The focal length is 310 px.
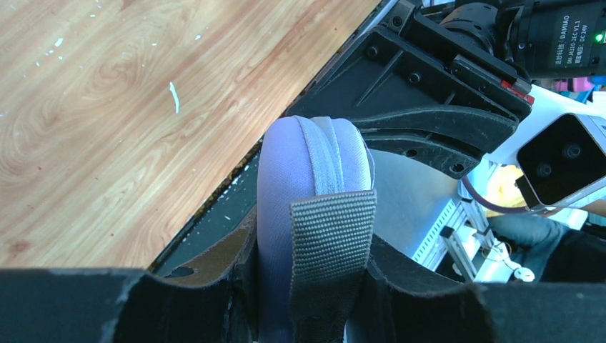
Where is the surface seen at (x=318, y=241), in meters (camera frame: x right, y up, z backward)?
(0.003, -0.018, -0.084)

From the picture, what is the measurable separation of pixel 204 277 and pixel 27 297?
3.8 cm

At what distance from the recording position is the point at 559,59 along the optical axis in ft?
0.656

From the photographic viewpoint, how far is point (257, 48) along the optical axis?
15.07 inches

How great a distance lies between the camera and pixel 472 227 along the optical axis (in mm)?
829

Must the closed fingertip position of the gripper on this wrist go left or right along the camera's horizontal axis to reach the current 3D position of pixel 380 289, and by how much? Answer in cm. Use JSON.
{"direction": "right", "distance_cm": 1.7}

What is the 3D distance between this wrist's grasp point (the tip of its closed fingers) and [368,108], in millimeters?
65

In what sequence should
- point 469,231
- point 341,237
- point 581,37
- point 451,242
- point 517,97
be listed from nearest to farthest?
point 341,237
point 517,97
point 581,37
point 451,242
point 469,231

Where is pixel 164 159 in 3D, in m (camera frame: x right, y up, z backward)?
(-0.165, 0.017, -0.350)

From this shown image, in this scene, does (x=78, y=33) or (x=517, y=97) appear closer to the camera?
(x=517, y=97)

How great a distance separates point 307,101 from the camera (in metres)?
0.163

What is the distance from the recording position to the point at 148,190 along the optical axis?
1.145ft

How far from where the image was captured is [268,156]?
10.2cm

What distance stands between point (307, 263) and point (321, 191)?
0.069 feet

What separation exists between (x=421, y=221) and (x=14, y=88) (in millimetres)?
696

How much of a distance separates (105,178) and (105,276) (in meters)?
0.345

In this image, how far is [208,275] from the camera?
0.231ft

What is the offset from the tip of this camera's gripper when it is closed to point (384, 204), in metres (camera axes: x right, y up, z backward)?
(0.148, -0.040, -0.452)

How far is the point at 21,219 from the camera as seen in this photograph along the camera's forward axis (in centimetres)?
29.0

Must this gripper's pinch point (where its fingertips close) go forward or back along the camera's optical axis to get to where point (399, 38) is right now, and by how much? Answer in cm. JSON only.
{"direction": "forward", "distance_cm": 3.1}

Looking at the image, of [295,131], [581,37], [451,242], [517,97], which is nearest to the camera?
[295,131]

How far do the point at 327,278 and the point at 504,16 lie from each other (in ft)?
0.785

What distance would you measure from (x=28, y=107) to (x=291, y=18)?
11.72 inches

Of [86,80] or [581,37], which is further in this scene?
[86,80]

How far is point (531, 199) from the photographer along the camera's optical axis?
19.0cm

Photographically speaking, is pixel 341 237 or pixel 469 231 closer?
pixel 341 237

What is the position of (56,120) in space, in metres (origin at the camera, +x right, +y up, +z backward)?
(-0.237, 0.051, -0.287)
